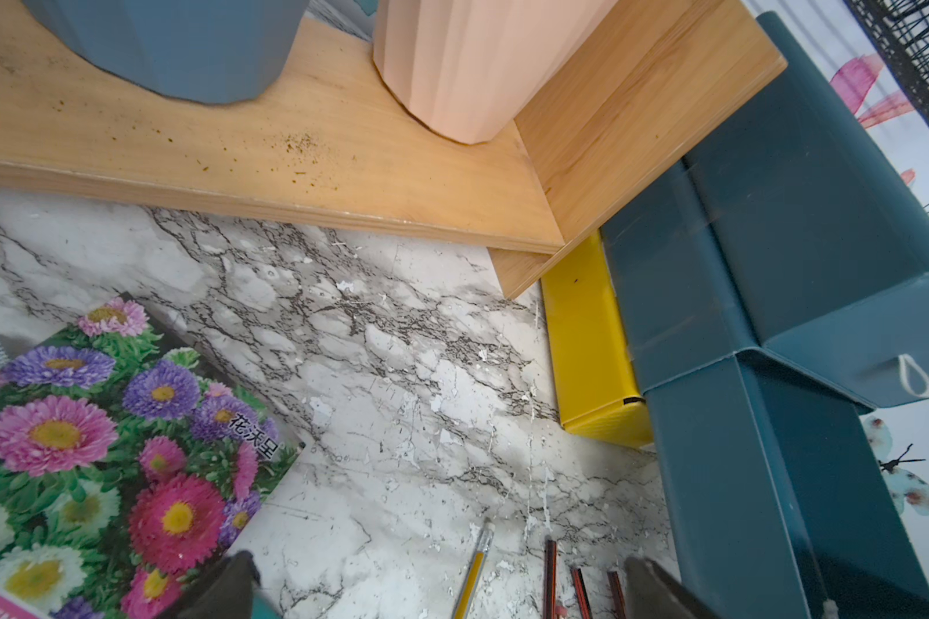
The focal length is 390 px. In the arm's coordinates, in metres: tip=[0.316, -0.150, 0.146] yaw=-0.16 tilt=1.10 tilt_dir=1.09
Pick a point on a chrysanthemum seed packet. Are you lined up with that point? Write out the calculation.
Chrysanthemum seed packet: pixel (68, 492)
Where the gripper would land if lowered straight down: (295, 592)
Gap right in the image: about -0.095 m
Gap up in the image: about 0.030 m
Image right, in the arm's axes = (cos(yaw), sin(yaw)) = (cos(-0.16), sin(-0.16)) = (0.987, -0.159)
Image up, in the arm's axes = (-sin(yaw), cos(yaw)) = (0.159, 0.987)
Move = gap right * image right + gap up * image up = -0.095 * (0.987, -0.159) + 0.030 * (0.159, 0.987) = (-0.089, 0.045) m
Target = tip + move = (0.316, -0.150) + (-0.089, 0.045) = (0.227, -0.105) m
Length of the move = sqrt((-0.089)^2 + 0.045^2) = 0.100 m
Lined up (within 0.02 m)? 0.100 >= 0.02, so no
